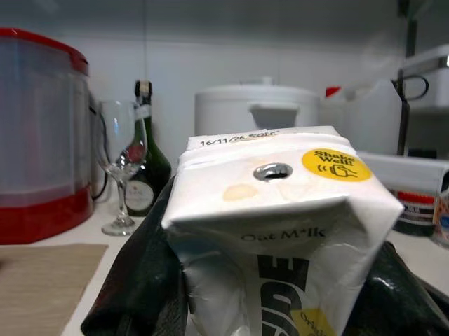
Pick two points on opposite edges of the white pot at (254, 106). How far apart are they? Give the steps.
Physical size ≈ 17.4 cm
Endpoints: (195, 112), (317, 101)
Apparent size = sqrt((317 - 195)^2 + (112 - 101)^2) = 122 px
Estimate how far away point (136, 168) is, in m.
0.441
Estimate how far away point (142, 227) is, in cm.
6.7
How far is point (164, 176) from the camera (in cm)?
50.5
